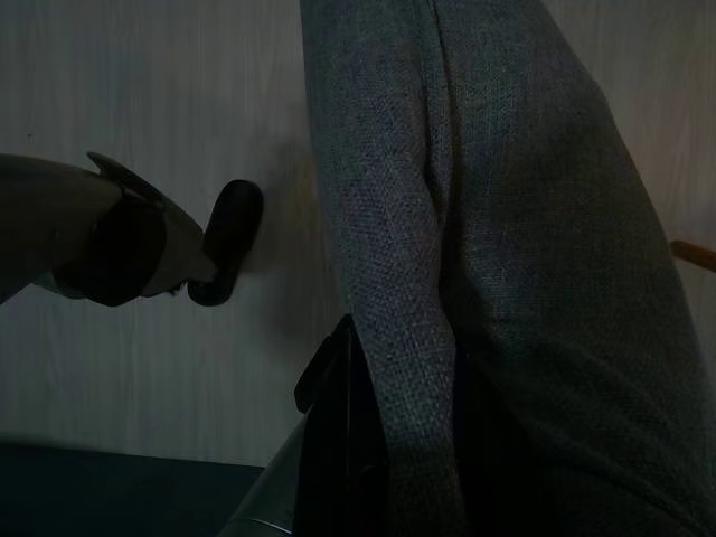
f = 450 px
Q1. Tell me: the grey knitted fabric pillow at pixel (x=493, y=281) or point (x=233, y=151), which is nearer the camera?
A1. grey knitted fabric pillow at pixel (x=493, y=281)

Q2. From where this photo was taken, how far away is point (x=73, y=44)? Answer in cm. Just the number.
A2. 64.2

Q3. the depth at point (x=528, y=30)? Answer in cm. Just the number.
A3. 12.5

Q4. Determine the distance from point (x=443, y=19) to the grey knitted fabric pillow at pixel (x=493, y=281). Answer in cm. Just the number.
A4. 7.0

